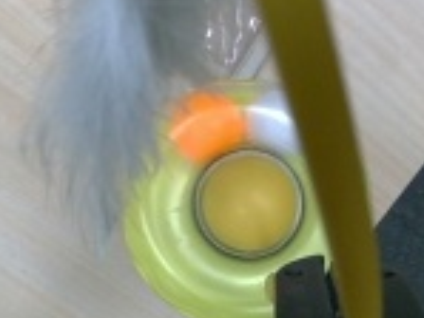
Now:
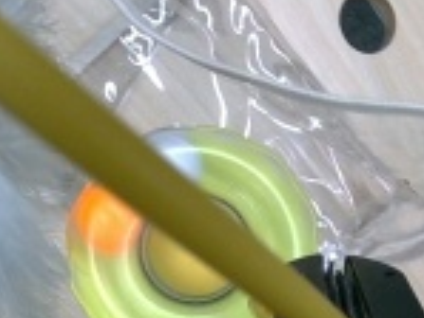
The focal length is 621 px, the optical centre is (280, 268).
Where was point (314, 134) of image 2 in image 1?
out of view
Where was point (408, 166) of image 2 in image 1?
out of view
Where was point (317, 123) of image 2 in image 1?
out of view
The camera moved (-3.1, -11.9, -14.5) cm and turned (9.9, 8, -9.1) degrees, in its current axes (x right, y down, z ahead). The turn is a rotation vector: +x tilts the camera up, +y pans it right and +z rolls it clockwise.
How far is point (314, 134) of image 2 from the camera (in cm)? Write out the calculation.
Match in image 1: out of view, so can't triangulate
Depth ≈ 48.5 cm
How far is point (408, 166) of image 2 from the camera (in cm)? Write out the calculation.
Match in image 1: out of view, so can't triangulate
Depth ≈ 51.2 cm
